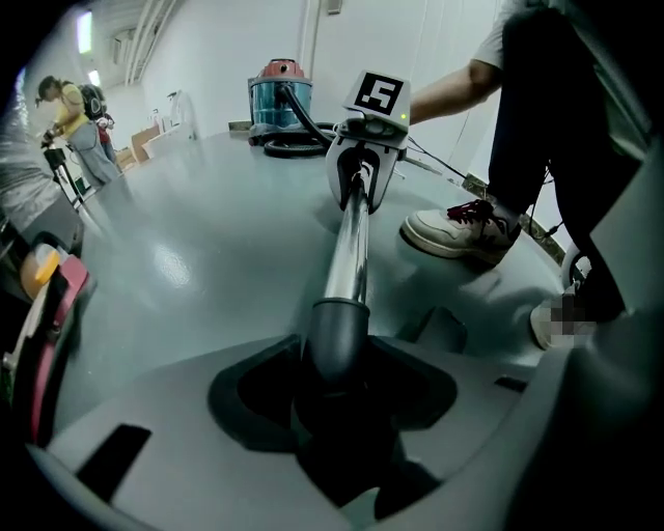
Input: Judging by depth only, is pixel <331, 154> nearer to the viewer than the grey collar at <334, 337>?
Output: No.
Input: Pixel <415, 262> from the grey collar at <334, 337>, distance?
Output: About 0.218 m.
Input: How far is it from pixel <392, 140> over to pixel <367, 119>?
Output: About 0.045 m.
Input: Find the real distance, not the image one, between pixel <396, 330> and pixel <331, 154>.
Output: About 0.258 m.
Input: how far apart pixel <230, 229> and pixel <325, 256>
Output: About 0.171 m.
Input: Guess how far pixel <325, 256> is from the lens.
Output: About 0.226 m.
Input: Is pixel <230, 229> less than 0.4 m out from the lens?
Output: Yes.
